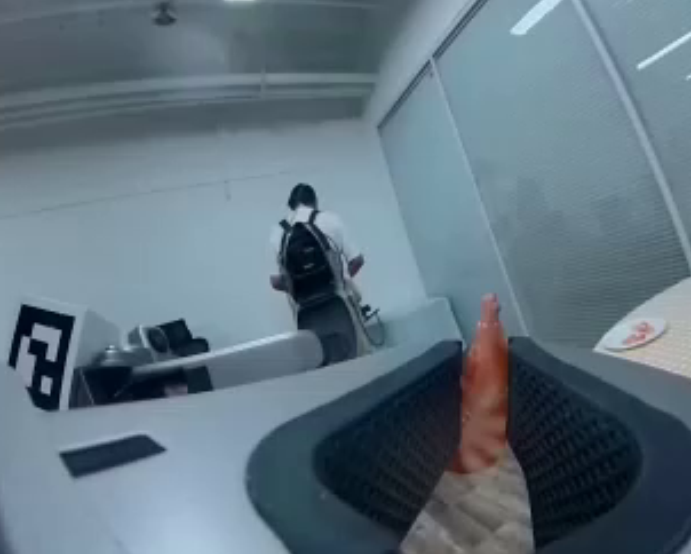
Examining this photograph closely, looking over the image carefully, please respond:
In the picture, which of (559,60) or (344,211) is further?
(344,211)

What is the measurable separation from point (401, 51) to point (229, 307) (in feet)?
7.525

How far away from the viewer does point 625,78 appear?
857mm

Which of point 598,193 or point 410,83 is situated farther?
point 410,83

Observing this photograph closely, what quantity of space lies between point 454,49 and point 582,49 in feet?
3.065

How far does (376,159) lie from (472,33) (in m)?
1.551

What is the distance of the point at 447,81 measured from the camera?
188.0 cm

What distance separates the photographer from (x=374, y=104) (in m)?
2.823

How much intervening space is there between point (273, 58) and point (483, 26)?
78.61 inches

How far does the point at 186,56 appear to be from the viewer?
8.704ft

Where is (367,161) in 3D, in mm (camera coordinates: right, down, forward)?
(155, -996, 2989)

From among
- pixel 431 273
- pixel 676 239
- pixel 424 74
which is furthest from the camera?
pixel 431 273

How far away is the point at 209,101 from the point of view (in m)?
2.538

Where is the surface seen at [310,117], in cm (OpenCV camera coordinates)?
(-37.9, -136.7, 298.0)

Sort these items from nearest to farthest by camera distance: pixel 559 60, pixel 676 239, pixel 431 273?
pixel 676 239, pixel 559 60, pixel 431 273

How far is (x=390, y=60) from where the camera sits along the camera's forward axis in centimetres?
239.5

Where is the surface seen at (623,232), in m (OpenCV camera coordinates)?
(1.118, -0.124, 1.117)

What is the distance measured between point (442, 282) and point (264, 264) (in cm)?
136.3

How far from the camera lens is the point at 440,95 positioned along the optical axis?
1.970 metres

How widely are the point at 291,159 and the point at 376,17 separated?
1399 mm

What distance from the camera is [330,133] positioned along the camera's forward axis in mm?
2986

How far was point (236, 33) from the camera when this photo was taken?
2559mm

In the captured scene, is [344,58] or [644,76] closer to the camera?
[644,76]
